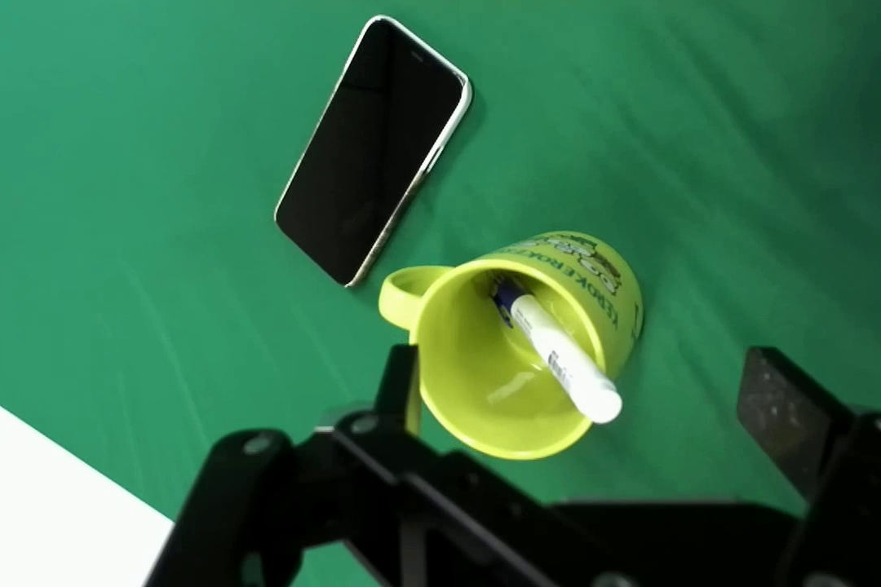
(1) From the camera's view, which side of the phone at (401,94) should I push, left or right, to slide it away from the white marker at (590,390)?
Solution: right
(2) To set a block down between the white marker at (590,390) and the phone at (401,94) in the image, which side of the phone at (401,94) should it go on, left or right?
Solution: right
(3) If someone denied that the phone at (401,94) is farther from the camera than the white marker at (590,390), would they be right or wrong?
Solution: wrong
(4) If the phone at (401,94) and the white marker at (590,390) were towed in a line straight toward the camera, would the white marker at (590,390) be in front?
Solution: yes
